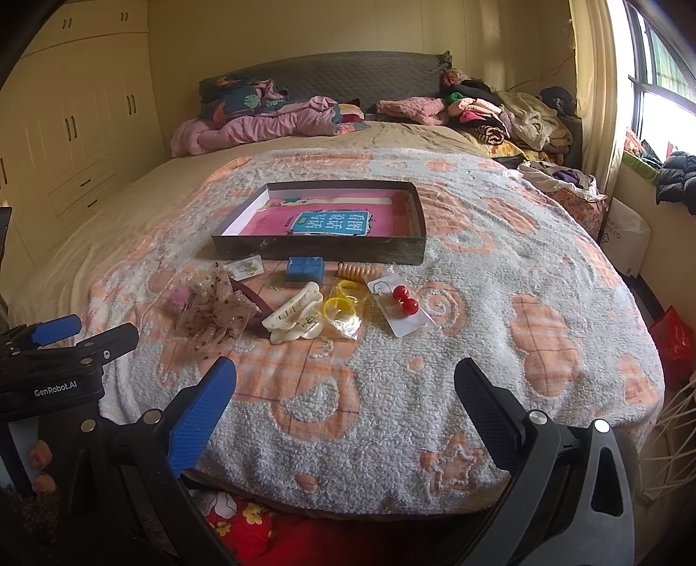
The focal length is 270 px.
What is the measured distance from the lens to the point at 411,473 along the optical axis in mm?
176

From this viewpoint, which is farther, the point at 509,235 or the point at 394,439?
the point at 509,235

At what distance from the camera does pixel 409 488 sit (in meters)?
0.170

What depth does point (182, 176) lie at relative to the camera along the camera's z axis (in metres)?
0.915

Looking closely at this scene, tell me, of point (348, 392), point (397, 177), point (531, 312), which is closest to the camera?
point (348, 392)

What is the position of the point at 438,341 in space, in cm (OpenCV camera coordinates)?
(9.3, 5.5, 25.1)

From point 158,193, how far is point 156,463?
3.402 feet

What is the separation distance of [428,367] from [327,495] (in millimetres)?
146

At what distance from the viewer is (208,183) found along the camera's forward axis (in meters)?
0.716

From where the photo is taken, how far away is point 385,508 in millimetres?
166

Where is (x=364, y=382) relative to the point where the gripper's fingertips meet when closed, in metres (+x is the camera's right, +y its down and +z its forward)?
(0.015, 0.048, 0.094)

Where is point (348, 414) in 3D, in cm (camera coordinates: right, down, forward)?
(0.2, 10.7, 20.5)

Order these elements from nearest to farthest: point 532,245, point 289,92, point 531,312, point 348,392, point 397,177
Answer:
point 348,392 < point 531,312 < point 532,245 < point 397,177 < point 289,92

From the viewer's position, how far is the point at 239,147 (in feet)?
4.069

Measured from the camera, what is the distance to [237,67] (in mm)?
1667

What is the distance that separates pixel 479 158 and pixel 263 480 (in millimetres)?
1035

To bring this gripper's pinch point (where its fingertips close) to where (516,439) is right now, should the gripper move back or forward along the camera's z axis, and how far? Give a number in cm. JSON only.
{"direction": "back", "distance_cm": 7.2}

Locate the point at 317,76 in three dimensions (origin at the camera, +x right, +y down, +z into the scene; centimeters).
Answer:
(-22.3, -165.2, 162.8)

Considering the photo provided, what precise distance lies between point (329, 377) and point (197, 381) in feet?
0.448

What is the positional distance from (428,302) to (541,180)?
1331mm

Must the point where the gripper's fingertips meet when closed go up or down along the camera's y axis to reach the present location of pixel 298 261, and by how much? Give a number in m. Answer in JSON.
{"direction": "up", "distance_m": 0.066}

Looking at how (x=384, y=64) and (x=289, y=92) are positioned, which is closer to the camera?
(x=384, y=64)

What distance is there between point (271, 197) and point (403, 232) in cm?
29.9

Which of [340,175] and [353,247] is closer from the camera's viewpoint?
[353,247]

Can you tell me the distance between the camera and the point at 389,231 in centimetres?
40.2

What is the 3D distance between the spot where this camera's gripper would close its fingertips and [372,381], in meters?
0.108

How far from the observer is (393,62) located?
1504 mm
